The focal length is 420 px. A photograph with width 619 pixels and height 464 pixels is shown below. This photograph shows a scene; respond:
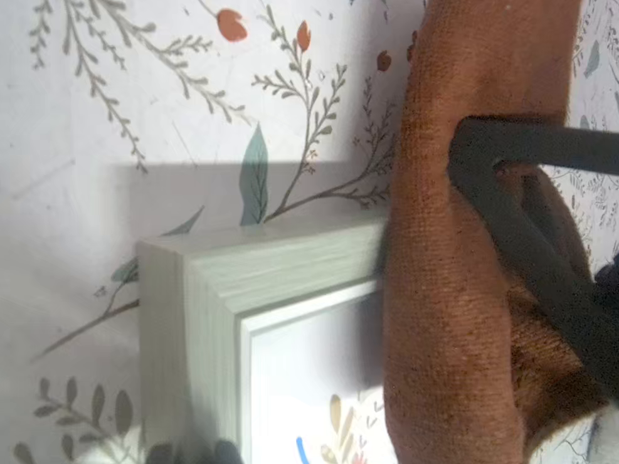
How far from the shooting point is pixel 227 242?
97 mm

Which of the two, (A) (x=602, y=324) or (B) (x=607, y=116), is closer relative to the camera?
(A) (x=602, y=324)

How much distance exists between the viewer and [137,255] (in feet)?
0.298

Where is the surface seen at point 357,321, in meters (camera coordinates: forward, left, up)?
(0.146, -0.013, -0.027)

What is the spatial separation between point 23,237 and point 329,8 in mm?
104

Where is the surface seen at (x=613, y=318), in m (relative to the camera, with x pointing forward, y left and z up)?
(0.127, -0.072, -0.020)

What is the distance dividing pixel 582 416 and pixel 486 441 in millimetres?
47

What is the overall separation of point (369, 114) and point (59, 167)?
103 millimetres

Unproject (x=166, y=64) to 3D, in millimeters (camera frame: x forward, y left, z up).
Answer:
(91, 33, 36)

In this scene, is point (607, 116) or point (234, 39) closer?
point (234, 39)

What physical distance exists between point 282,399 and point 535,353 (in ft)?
0.261

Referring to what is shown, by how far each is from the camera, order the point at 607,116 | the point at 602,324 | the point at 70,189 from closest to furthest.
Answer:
1. the point at 70,189
2. the point at 602,324
3. the point at 607,116

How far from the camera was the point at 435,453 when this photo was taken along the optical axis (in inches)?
5.08

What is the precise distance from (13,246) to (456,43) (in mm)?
126

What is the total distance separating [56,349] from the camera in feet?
0.259

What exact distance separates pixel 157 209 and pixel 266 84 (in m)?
0.045

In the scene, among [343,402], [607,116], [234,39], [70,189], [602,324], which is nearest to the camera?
[70,189]

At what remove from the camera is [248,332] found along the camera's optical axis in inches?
3.90

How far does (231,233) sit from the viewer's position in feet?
0.348

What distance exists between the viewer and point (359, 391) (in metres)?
0.155

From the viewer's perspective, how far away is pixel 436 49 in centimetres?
13.3

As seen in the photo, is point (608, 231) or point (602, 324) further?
point (608, 231)

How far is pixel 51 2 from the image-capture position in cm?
7.1
